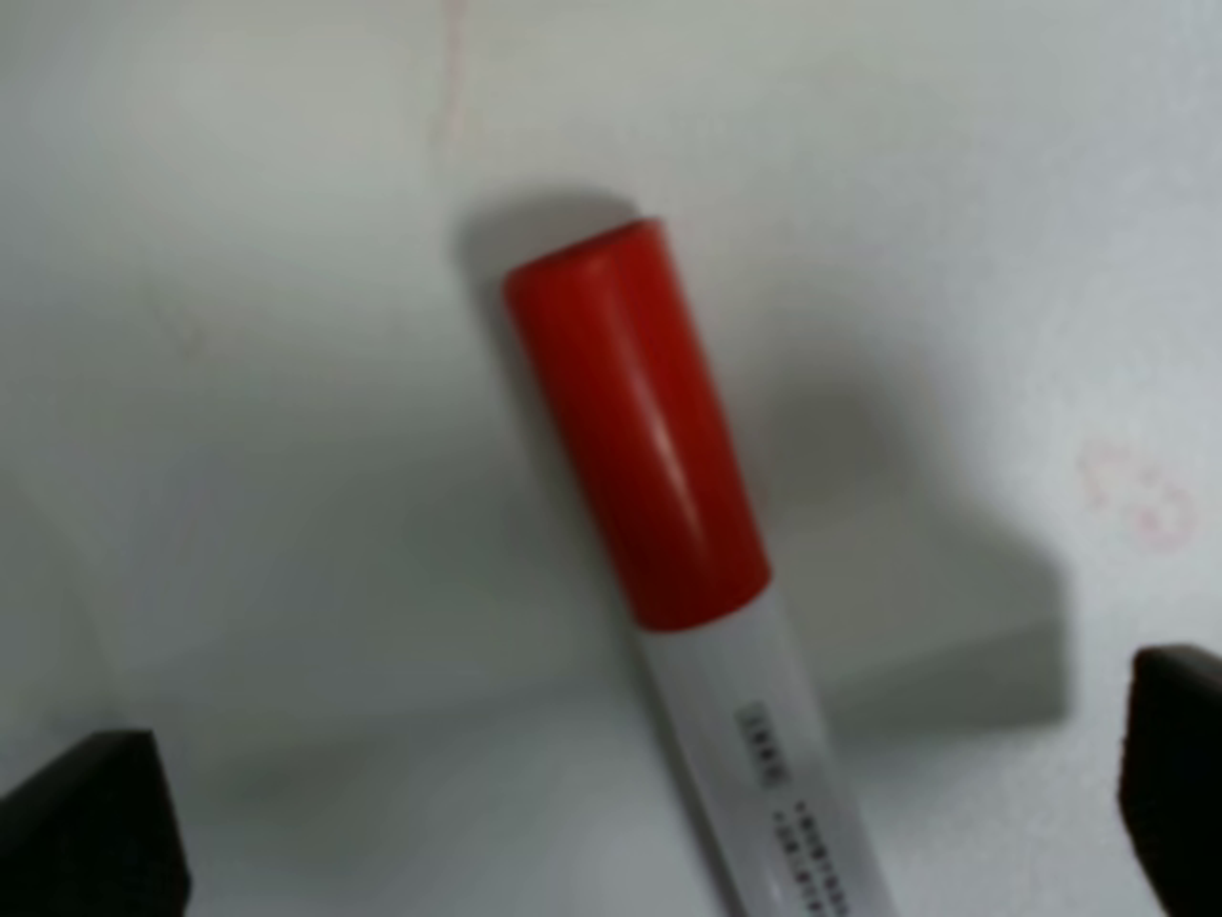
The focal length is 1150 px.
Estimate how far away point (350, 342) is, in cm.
11.9
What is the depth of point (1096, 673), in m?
0.13
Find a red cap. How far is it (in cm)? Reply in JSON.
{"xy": [600, 314], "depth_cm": 10.6}
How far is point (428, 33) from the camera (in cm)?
11.2
